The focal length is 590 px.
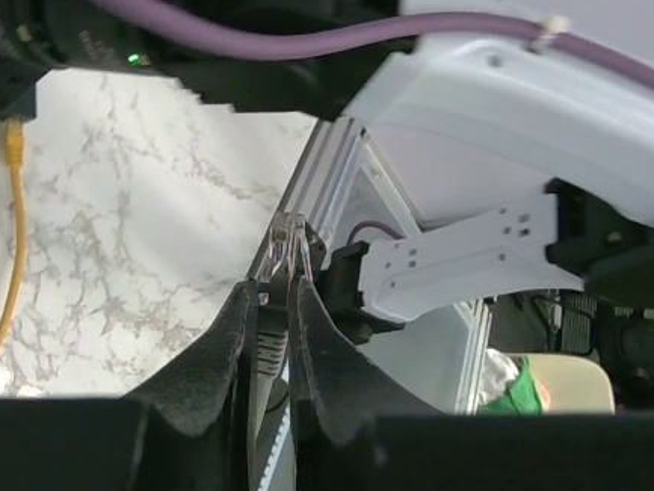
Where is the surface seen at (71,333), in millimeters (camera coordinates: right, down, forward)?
(-195, 67, 440)

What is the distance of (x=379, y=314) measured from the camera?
1.696ft

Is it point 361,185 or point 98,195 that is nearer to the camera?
point 98,195

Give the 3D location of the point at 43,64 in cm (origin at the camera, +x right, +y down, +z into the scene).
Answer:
(-13.2, -8.4, 25.9)

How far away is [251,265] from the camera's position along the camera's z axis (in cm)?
61.7

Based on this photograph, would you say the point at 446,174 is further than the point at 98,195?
Yes

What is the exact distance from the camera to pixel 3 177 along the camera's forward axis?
0.403 metres

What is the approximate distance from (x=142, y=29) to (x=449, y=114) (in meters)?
0.130

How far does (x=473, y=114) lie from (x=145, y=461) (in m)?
0.240

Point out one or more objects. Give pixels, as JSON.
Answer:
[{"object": "grey plug", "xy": [271, 348]}]

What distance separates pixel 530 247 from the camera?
0.391 m

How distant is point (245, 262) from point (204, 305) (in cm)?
7.2

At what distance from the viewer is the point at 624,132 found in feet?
0.838

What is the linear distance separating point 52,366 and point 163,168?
198 millimetres

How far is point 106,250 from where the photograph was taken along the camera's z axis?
0.471 metres

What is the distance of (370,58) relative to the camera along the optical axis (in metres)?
0.219

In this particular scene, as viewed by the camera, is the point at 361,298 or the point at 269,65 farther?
the point at 361,298

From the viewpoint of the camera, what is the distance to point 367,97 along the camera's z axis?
24.0cm
